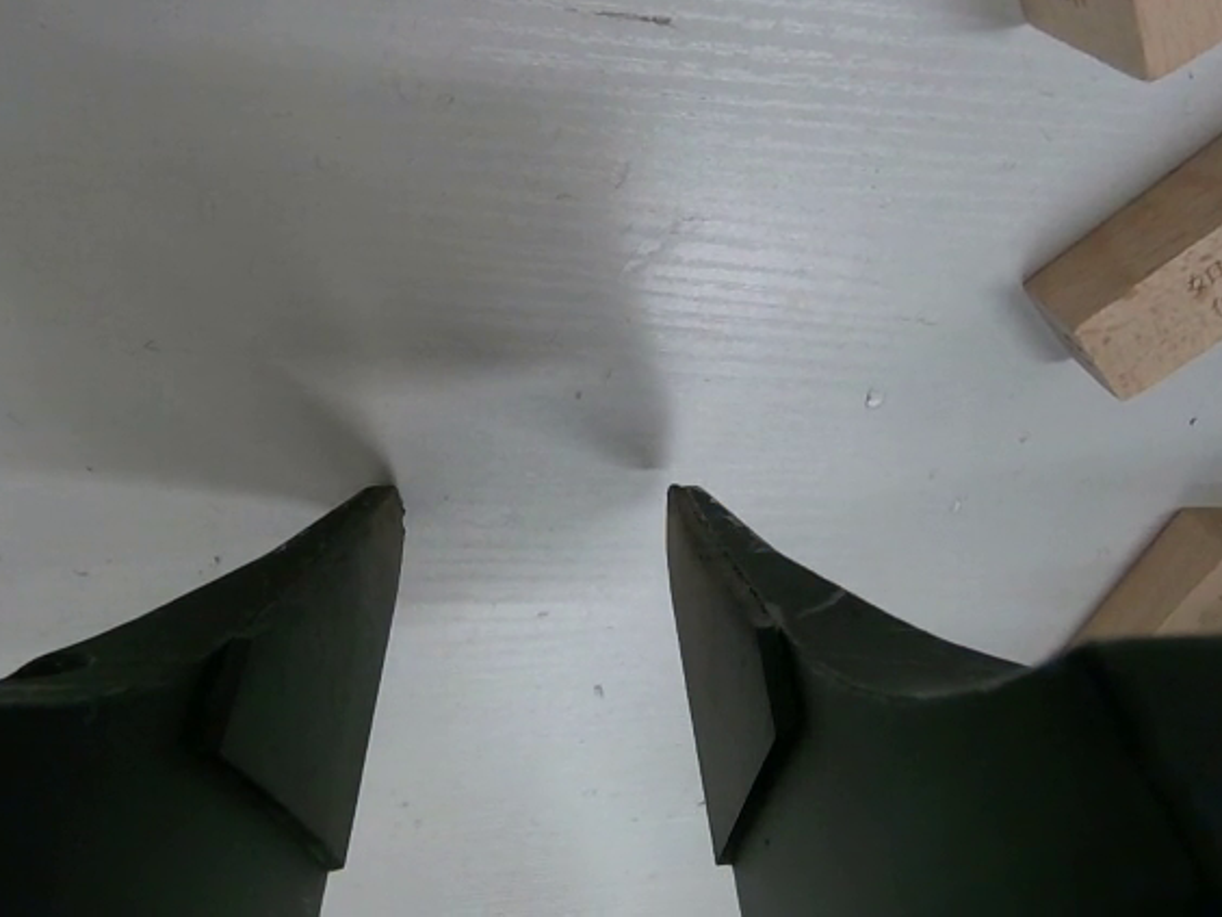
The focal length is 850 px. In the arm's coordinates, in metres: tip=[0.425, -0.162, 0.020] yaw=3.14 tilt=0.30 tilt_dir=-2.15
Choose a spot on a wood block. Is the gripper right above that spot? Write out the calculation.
Wood block: pixel (1145, 293)
Spot straight below the gripper: (524, 487)
Gap right in the picture ≈ 0.095 m
Gap up in the picture ≈ 0.038 m
Picture right, in the arm's axes = (cos(yaw), sin(yaw)) = (cos(3.14), sin(3.14)) = (-1.000, 0.002)
Picture up, in the arm's axes = (-sin(yaw), cos(yaw)) = (-0.002, -1.000)
Move = gap right × picture right + gap up × picture up = 0.095 × (-1.000, 0.002) + 0.038 × (-0.002, -1.000) = (-0.095, -0.038) m
Target = tip + move = (0.425, -0.162) + (-0.095, -0.038) = (0.330, -0.200) m
Length of the move = √((-0.095)² + (-0.038)²) = 0.102 m
Lined up (within 0.02 m)? 0.102 ≥ 0.02, so no
